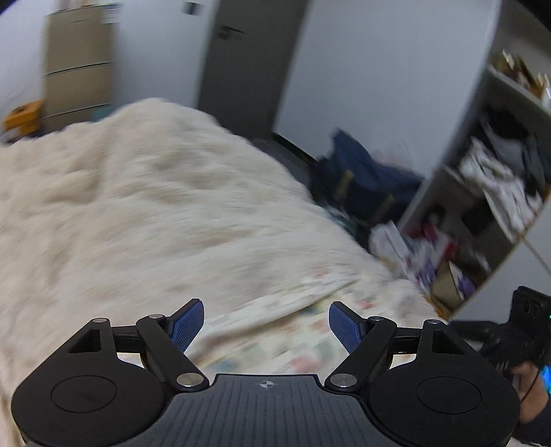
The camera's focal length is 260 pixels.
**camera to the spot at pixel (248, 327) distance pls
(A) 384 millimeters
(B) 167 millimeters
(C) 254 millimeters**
(C) 254 millimeters

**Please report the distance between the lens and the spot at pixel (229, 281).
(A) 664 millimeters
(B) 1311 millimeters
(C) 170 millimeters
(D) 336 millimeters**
(D) 336 millimeters

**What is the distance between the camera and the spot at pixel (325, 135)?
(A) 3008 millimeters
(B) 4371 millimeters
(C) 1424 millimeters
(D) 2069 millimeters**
(D) 2069 millimeters

